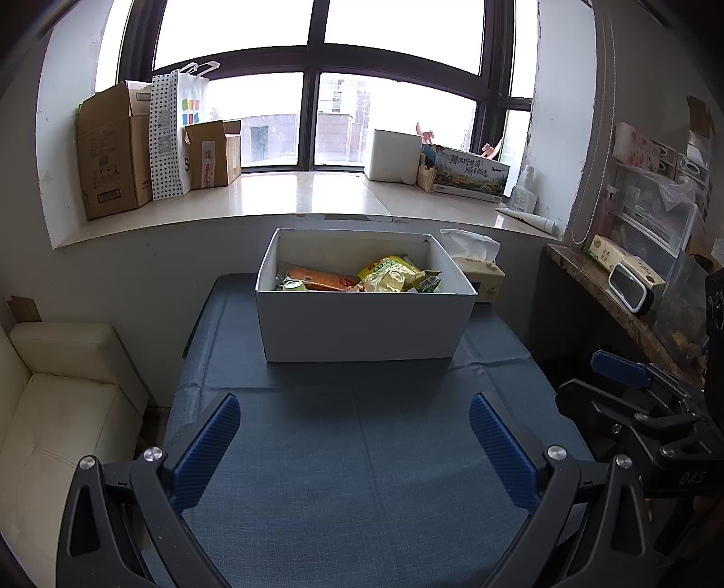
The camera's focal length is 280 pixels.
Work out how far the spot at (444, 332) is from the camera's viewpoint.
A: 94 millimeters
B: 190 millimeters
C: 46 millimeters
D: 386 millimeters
D
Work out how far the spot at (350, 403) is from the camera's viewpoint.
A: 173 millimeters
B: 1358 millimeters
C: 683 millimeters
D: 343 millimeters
D
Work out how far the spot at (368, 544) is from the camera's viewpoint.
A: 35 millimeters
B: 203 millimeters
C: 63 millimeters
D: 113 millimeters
B
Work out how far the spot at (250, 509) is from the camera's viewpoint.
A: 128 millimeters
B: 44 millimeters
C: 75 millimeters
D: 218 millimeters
D
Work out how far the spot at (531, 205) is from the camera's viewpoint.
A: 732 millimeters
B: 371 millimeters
A
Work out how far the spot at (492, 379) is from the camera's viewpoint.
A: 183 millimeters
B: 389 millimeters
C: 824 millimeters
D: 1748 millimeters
B
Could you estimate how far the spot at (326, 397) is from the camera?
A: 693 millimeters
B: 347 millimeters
B
